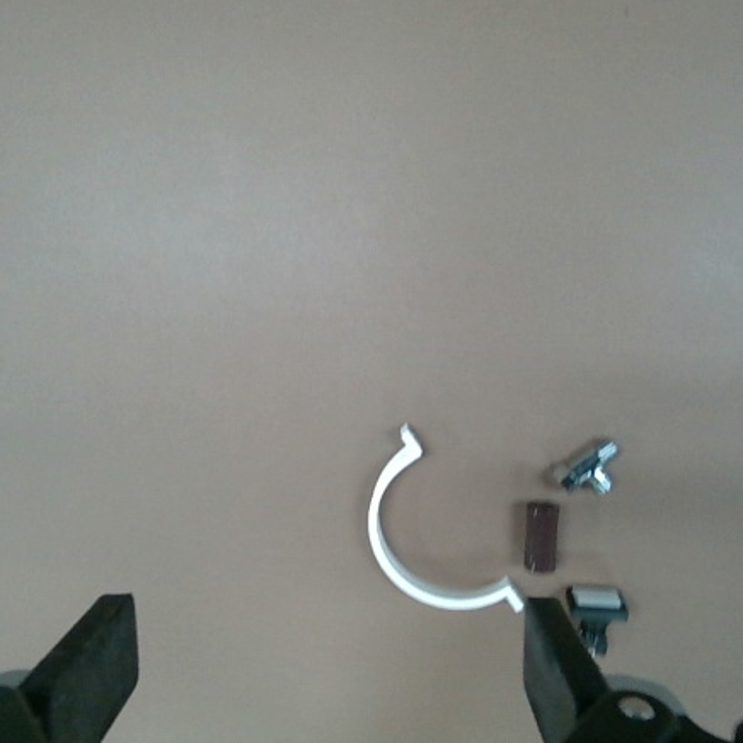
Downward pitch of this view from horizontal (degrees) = 81
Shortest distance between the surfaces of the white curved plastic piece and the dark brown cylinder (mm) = 19
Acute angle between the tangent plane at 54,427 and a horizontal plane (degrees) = 0
